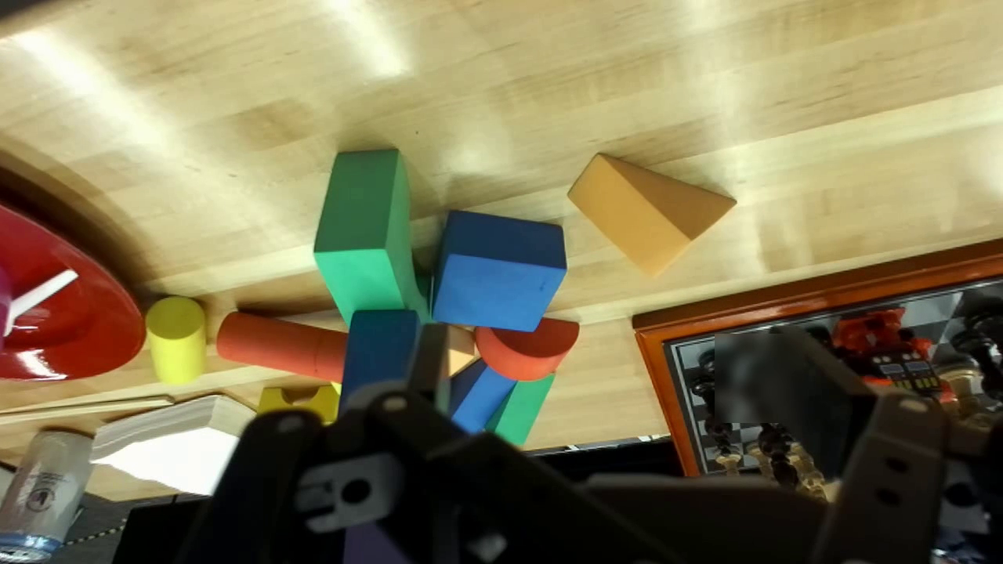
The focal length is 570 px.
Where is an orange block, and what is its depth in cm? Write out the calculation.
Location: (653, 212)
Edges: (608, 156), (691, 239)
Apparent size = √((691 - 608)² + (239 - 156)²) = 117 px
True size ≈ 6.7 cm
Depth = focal length · true size / apparent size = 570 · 6.7 / 117 = 32.6 cm
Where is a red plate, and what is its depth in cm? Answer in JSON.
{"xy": [78, 335], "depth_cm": 44.4}
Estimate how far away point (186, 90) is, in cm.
29.1
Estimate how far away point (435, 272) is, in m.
0.391
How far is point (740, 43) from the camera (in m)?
0.278
